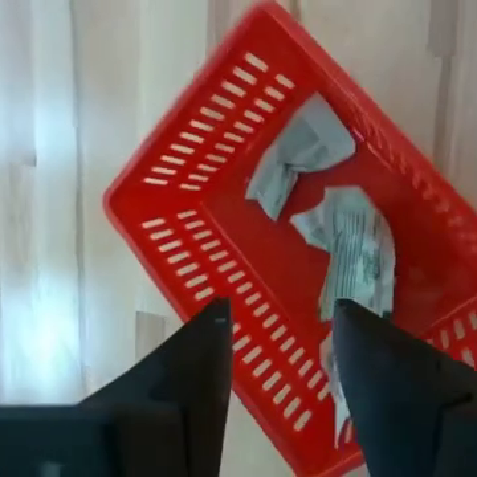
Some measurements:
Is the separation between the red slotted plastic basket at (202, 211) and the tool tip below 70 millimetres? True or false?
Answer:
false
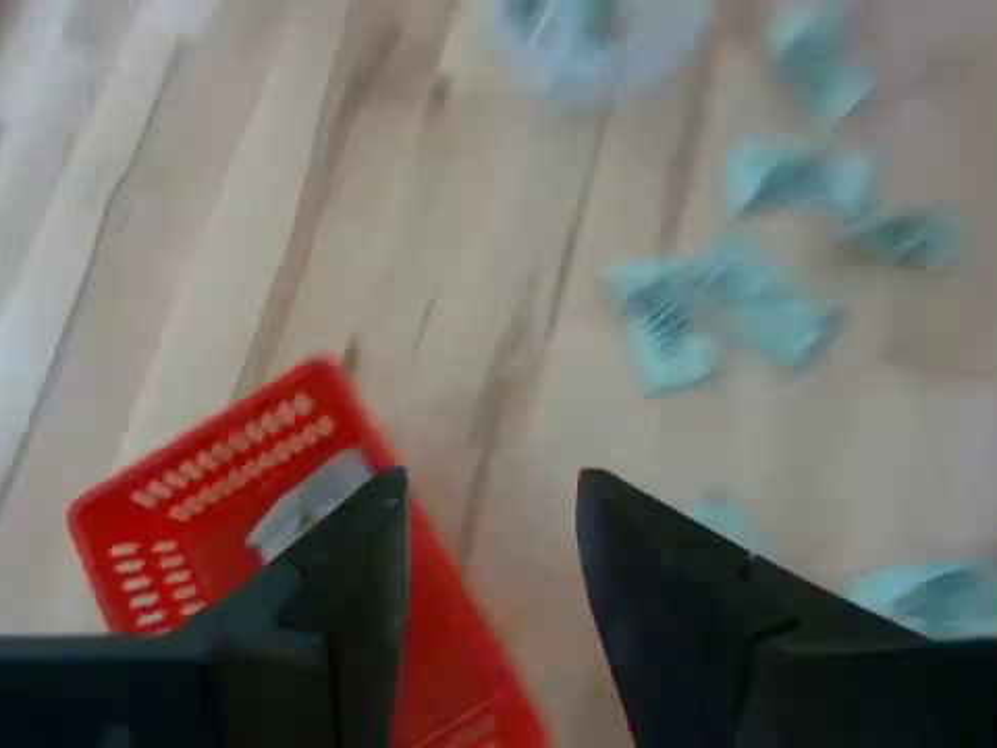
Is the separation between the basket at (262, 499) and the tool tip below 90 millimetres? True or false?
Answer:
false
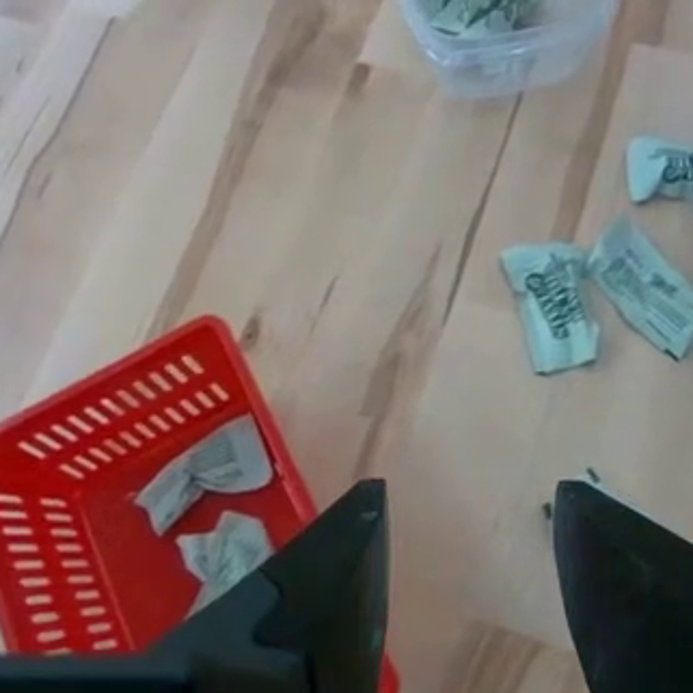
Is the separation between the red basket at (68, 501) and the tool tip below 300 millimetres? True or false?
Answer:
true
